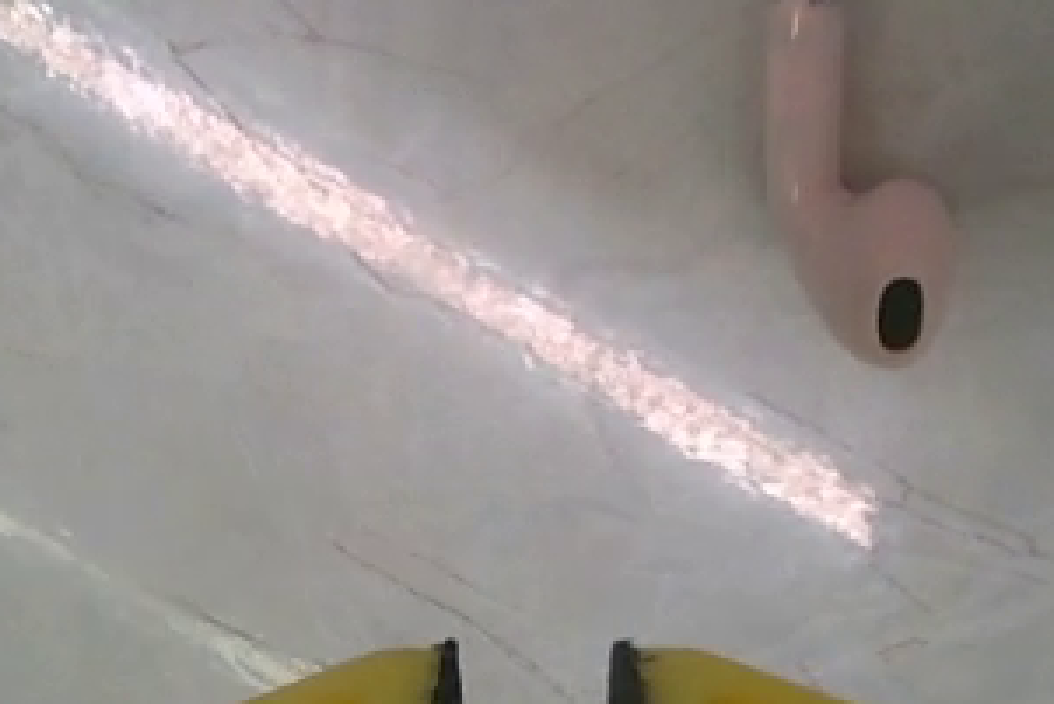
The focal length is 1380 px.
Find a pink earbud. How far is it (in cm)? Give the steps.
Pixel: (873, 250)
Edges: (770, 31), (923, 346)
Apparent span = √((923 − 770)² + (346 − 31)²) = 350 px
True span ≈ 3.1 cm
Depth = focal length × true span / apparent span = 1380 × 3.1 / 350 = 12.2 cm
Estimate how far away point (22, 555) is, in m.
0.157
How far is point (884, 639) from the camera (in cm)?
13.7
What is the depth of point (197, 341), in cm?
14.2
